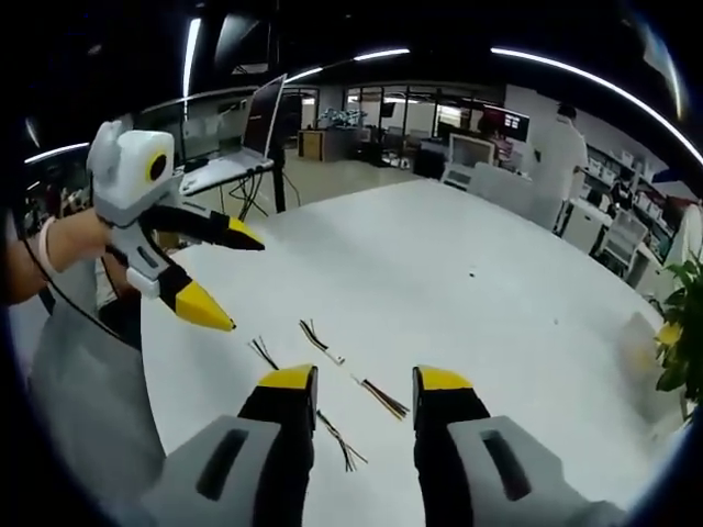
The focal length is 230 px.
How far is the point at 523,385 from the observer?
0.754 ft

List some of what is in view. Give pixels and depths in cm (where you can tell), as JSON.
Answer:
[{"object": "cable", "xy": [385, 399]}, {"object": "open laptop", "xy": [247, 137], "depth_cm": 63.4}]

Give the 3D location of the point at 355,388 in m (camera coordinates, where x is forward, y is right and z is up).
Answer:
(0.244, -0.004, -0.147)

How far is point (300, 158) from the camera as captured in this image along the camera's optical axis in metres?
4.623

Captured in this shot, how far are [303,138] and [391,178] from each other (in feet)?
7.568

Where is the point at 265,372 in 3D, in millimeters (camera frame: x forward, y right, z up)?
(249, -117, -136)

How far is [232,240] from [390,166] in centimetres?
451.8

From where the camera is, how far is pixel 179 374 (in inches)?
8.48

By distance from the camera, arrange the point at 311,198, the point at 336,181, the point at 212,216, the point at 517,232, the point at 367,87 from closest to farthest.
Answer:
the point at 212,216 < the point at 517,232 < the point at 311,198 < the point at 336,181 < the point at 367,87

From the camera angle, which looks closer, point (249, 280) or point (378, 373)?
point (378, 373)

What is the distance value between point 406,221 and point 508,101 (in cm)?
462.2

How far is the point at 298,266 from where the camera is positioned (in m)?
0.431

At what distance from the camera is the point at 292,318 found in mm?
325

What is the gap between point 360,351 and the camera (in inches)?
11.34

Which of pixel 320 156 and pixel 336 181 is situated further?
pixel 320 156

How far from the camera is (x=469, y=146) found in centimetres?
168.8

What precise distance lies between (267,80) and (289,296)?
577.4 centimetres

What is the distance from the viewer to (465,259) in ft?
1.585
